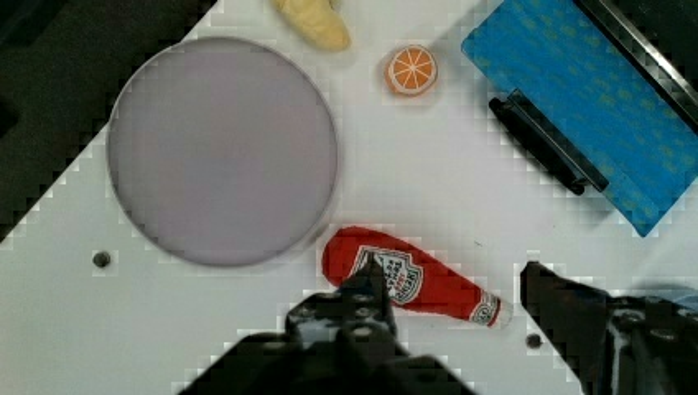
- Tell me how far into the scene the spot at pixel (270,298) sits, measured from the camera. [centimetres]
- It's 57.9 centimetres away.
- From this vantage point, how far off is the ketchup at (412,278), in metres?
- Depth: 0.538 metres.
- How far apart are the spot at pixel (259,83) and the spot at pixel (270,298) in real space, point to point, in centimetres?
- Around 24.2 centimetres, point to point.
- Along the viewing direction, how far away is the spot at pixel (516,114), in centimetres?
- Around 54.1 centimetres.
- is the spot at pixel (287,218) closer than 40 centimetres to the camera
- no
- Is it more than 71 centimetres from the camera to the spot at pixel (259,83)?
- no
